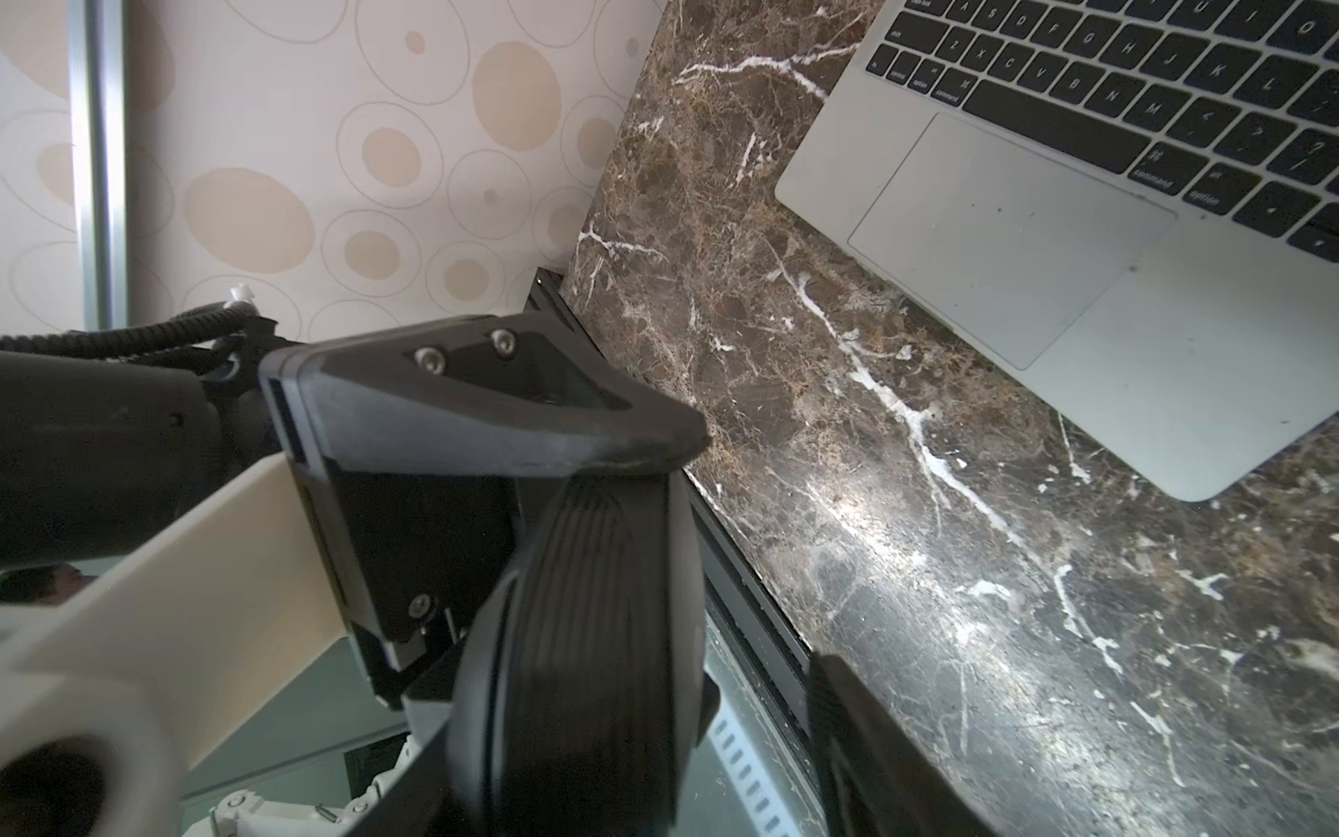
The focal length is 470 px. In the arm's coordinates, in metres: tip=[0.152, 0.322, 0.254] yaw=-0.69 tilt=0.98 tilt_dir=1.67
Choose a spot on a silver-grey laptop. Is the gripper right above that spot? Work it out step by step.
Silver-grey laptop: at (1071, 167)
Spot straight below the gripper: (987, 567)
Offset right in the picture ~ 0.057 m
Offset up in the picture ~ 0.190 m
Picture right, in the arm's axes = (cos(yaw), sin(yaw)) = (cos(-0.69), sin(-0.69)) = (0.771, -0.637)
Picture up, in the arm's axes = (-sin(yaw), cos(yaw)) = (0.637, 0.771)
Move = offset right * picture right + offset up * picture up = 0.057 * (0.771, -0.637) + 0.190 * (0.637, 0.771) = (0.165, 0.110) m
Target = tip + move = (0.152, 0.322) + (0.165, 0.110) = (0.317, 0.432) m
Length of the move = sqrt(0.165**2 + 0.110**2) = 0.198 m
Lined up (within 0.02 m)? 0.198 >= 0.02, so no
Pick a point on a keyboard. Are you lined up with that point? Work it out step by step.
Keyboard: at (1188, 94)
Spot straight below the gripper: (987, 567)
Offset right in the picture ~ 0.098 m
Offset up in the picture ~ 0.202 m
Picture right, in the arm's axes = (cos(yaw), sin(yaw)) = (cos(-0.69), sin(-0.69)) = (0.771, -0.637)
Picture up, in the arm's axes = (-sin(yaw), cos(yaw)) = (0.637, 0.771)
Move = offset right * picture right + offset up * picture up = 0.098 * (0.771, -0.637) + 0.202 * (0.637, 0.771) = (0.204, 0.093) m
Target = tip + move = (0.152, 0.322) + (0.204, 0.093) = (0.356, 0.415) m
Length of the move = sqrt(0.204**2 + 0.093**2) = 0.224 m
Lined up (within 0.02 m)? 0.224 >= 0.02, so no
